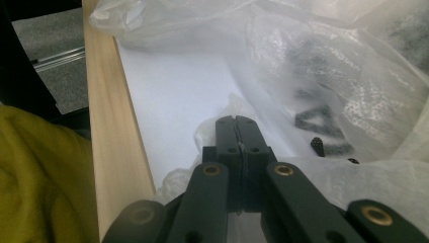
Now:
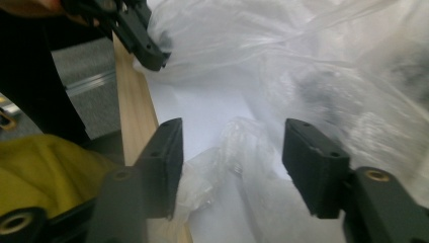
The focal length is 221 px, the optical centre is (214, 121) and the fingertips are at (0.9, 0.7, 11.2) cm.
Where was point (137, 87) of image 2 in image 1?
[108, 57]
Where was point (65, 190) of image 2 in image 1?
[26, 166]
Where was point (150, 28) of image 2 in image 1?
out of view
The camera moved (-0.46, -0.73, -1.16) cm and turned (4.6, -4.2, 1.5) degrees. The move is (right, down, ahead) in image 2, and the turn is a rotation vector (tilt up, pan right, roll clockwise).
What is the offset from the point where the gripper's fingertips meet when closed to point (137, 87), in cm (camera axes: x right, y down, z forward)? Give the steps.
In image 1: (108, 57)
Lens distortion: small
With the camera's turn undone = (108, 57) rotated by (-4.6, 4.2, -1.5) degrees = (128, 80)
Parallax in x = 128 - 137 = -9 px, too small to triangulate
Depth: about 19.7 cm
Right of the camera = (x - centre x) * depth / focal length = (137 - 214) * 19.7 / 221 = -6.9 cm
Down from the camera = (y - centre y) * depth / focal length = (87 - 121) * 19.7 / 221 = -3.0 cm
Offset = (right, down, depth) - fingertips = (-6.9, -3.0, 19.7) - (0.9, 0.7, 11.2) = (-7.8, -3.7, 8.5) cm
Between the fingers? no
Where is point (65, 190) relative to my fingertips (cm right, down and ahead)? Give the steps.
In image 1: (26, 166)
Lens distortion: small
With the camera's turn undone = (26, 166) rotated by (-4.6, 4.2, -1.5) degrees = (50, 186)
Parallax in x = 50 - 65 = -15 px
Pixels from centre = 50 - 214 = -164 px
Depth = (focal length * move right - pixels from centre * move ahead) / parallax = (221 * (-0.46) - (-164) * (-1.16)) / (-15) = (-101.66 - 190.24) / (-15) = -291.9 / (-15) = 19.5 cm
Right of the camera: about -13.3 cm
Down from the camera: about 6.2 cm
Offset = (right, down, depth) - fingertips = (-13.3, 6.2, 19.5) - (0.9, 0.7, 11.2) = (-14.2, 5.5, 8.3) cm
Between the fingers? no
